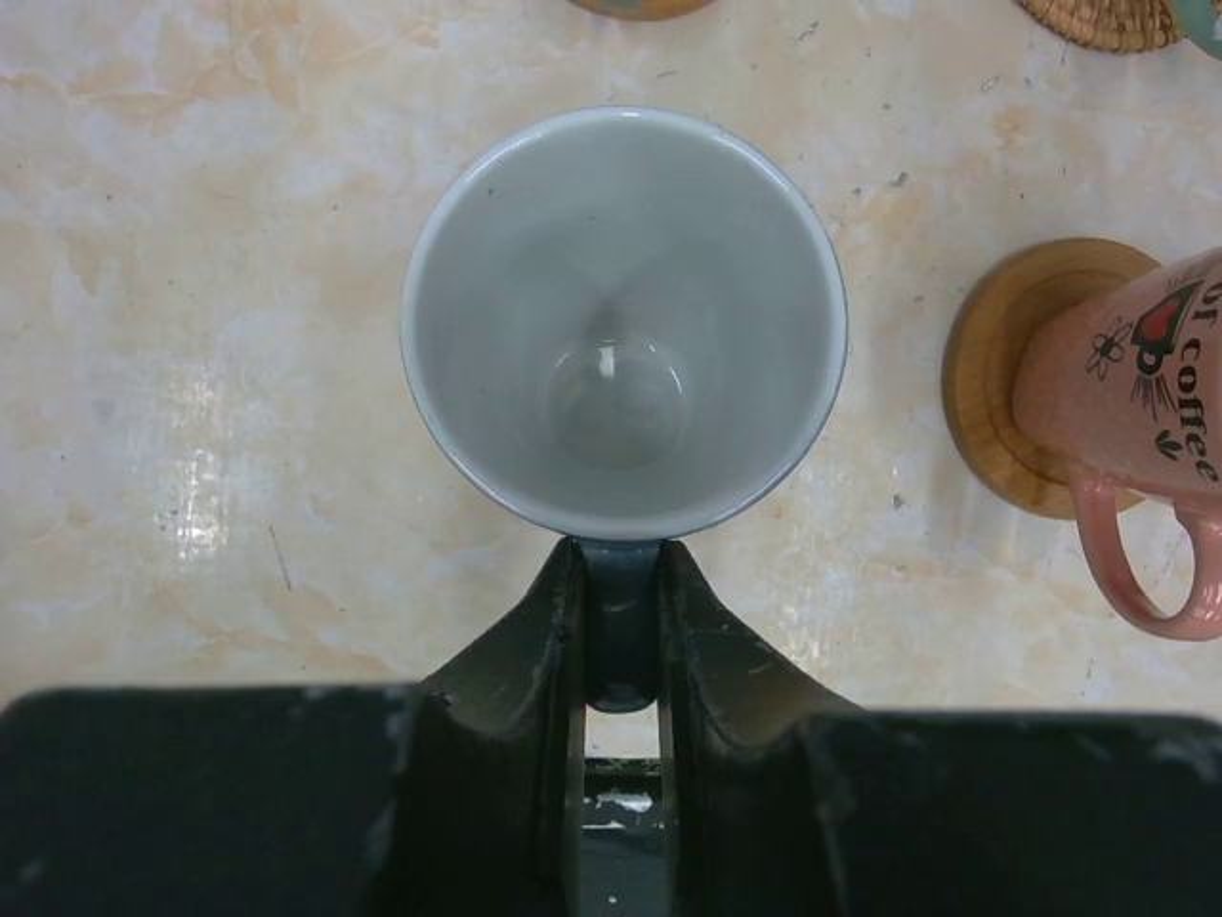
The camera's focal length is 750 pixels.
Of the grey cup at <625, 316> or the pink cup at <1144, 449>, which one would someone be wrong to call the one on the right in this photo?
The grey cup
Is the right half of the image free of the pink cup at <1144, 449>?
No
